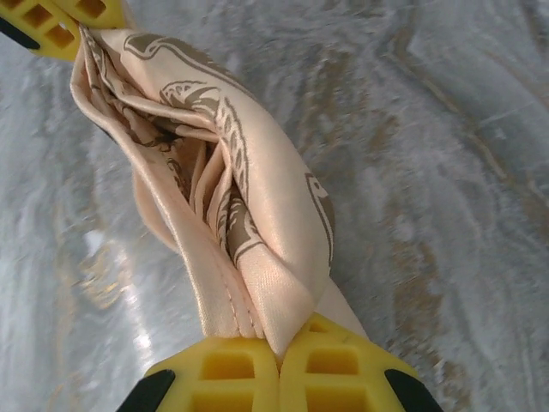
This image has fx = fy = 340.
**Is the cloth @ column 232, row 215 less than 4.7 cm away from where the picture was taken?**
no

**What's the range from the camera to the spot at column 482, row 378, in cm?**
About 18.3 cm from the camera.

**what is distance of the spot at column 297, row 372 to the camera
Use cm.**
Close to 6.3 cm.

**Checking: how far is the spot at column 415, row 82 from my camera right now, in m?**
Estimated at 0.238 m.

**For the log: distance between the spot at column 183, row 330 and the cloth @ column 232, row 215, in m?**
Estimated: 0.174 m.

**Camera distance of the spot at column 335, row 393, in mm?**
Approximately 59 mm.

